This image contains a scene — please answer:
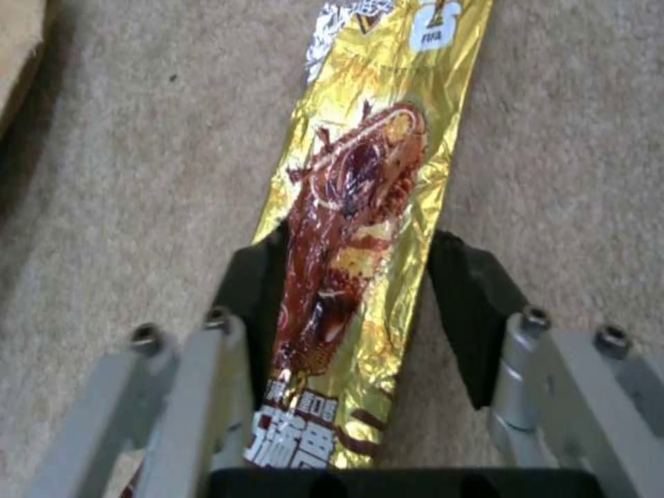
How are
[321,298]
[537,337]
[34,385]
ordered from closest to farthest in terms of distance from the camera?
[537,337]
[321,298]
[34,385]

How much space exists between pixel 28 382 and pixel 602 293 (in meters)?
0.267

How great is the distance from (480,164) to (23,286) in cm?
23.7

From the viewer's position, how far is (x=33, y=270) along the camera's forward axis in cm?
18.0

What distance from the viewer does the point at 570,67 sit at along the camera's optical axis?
0.152m

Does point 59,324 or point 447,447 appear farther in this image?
point 59,324

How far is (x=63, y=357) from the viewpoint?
0.554 feet

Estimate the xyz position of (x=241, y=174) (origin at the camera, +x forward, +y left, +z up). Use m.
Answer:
(0.169, 0.046, 0.028)

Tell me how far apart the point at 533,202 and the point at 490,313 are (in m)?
0.079

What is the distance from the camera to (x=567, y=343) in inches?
2.78

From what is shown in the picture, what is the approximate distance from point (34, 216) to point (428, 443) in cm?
22.2

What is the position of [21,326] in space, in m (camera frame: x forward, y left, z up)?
(0.175, 0.162, -0.030)

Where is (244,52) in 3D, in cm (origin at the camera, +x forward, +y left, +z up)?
(18.0, 4.7, 7.9)

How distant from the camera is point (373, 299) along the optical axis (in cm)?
12.8

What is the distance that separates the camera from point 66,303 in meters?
0.174

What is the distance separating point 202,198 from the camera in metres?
0.170

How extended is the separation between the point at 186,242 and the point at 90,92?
97 millimetres

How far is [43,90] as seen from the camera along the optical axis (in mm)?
199

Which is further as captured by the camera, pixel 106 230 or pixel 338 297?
pixel 106 230

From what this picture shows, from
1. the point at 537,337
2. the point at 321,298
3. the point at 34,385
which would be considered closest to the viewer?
the point at 537,337

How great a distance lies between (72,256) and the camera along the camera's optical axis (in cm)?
17.7

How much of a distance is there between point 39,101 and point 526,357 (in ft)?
0.861

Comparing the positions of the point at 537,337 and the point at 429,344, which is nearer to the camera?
the point at 537,337
